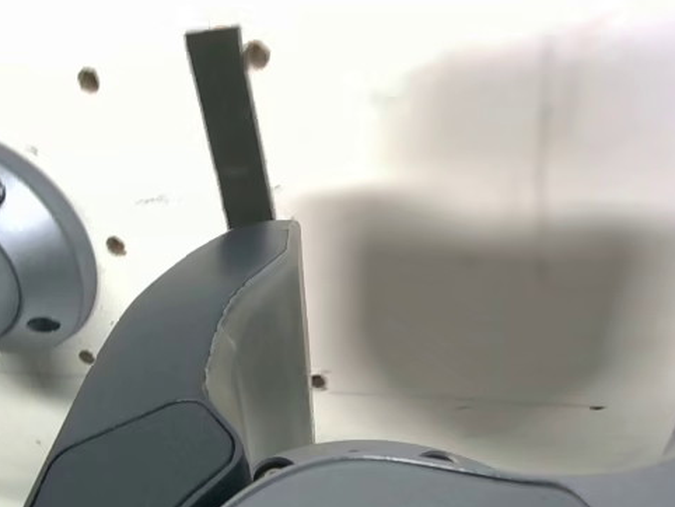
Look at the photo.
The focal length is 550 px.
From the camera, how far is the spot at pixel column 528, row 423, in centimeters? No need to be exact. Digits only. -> 23
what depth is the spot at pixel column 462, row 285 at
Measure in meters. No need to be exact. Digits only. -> 0.20
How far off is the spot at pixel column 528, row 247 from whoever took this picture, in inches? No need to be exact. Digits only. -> 8
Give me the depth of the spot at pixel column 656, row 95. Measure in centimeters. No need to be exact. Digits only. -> 17
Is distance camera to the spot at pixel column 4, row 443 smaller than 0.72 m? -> Yes
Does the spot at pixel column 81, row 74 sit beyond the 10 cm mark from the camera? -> Yes
